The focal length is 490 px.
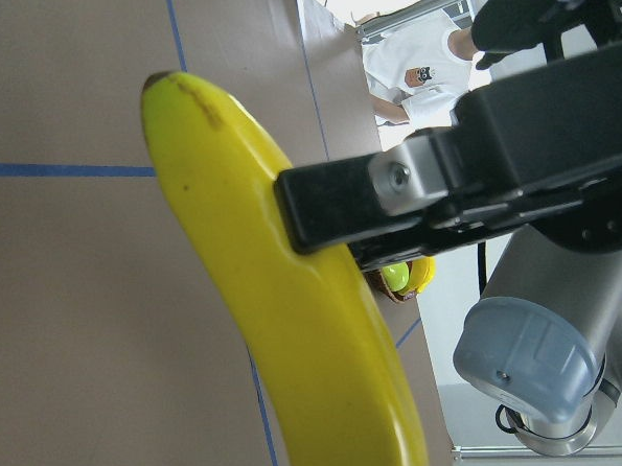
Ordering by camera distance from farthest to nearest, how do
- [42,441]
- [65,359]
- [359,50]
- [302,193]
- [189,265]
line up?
[359,50]
[189,265]
[65,359]
[42,441]
[302,193]

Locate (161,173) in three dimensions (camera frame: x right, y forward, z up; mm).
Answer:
(-45, 148, 18)

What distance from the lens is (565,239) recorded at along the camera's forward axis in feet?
0.633

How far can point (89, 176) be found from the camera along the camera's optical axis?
0.442 metres

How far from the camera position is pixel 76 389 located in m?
0.388

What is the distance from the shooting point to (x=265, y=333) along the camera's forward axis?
0.461ft

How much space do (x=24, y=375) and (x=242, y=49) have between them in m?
0.554

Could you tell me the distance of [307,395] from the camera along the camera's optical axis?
13.9 cm

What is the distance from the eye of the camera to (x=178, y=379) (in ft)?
1.598

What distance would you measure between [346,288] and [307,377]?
28 millimetres

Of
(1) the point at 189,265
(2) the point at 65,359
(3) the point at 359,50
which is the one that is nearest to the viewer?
(2) the point at 65,359

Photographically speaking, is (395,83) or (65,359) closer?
(65,359)

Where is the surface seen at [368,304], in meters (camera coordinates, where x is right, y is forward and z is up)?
(0.017, 0.145, -0.021)

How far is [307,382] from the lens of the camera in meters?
0.138

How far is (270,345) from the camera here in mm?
141

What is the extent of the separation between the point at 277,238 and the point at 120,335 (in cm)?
35.3

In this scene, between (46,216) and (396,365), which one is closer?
(396,365)

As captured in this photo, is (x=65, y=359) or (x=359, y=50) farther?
(x=359, y=50)

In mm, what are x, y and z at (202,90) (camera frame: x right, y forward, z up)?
(-32, 145, 43)

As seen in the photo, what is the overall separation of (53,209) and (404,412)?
0.364 meters

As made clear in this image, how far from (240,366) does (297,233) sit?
0.483 metres

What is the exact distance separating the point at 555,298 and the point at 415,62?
2008mm

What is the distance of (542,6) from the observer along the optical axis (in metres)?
0.217
